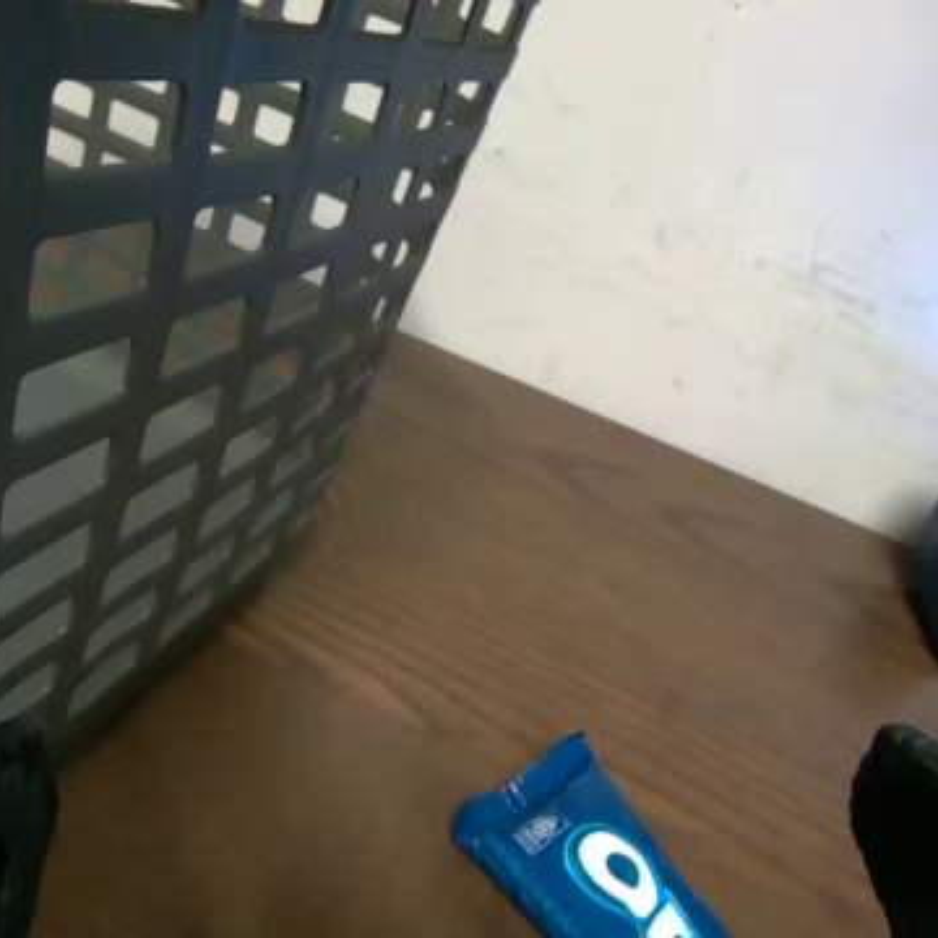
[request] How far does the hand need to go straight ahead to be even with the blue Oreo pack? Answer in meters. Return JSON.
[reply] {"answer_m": 0.123}
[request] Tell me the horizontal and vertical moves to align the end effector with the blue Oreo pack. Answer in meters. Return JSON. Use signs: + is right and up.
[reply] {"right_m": 0.034, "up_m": -0.153}
